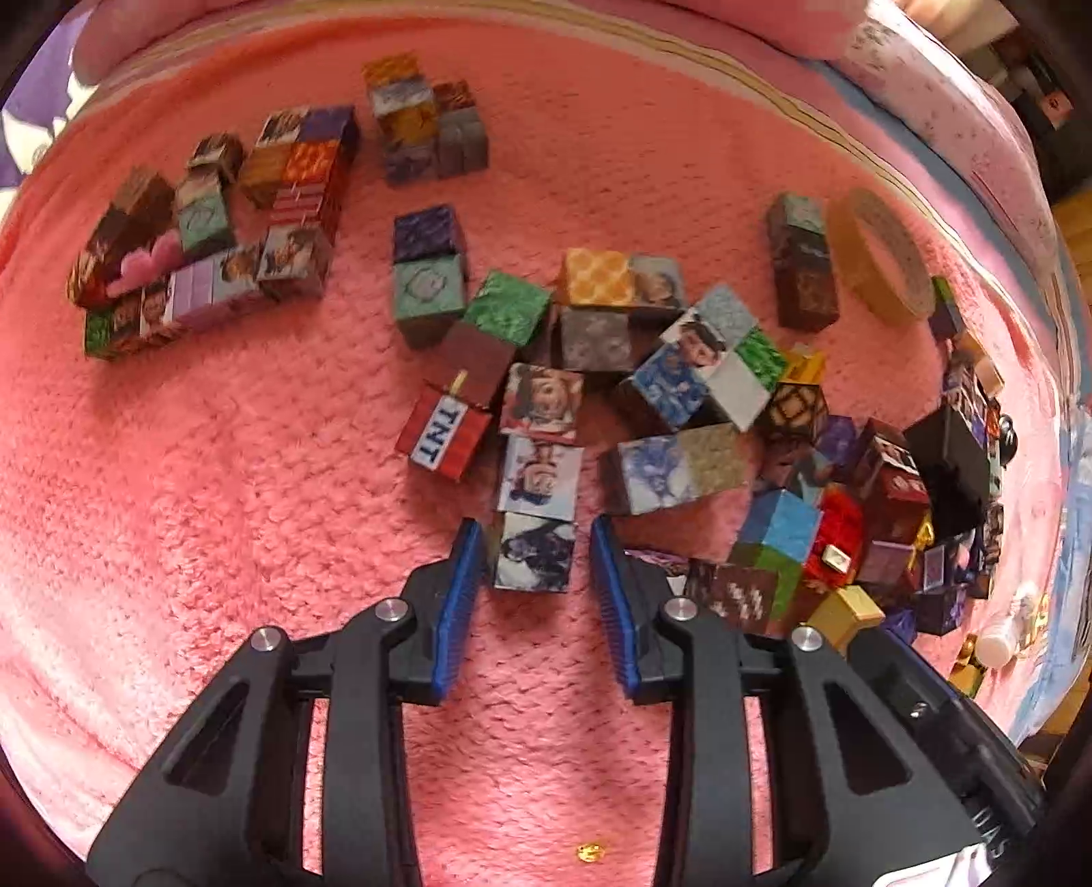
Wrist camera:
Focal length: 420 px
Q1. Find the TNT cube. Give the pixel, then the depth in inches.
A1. column 446, row 441, 4 in

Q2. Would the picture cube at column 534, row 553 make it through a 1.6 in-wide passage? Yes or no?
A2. yes

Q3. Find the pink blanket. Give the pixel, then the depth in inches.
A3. column 205, row 478, 4 in

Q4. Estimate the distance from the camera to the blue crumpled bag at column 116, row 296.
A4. not visible

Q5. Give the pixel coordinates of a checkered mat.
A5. not visible

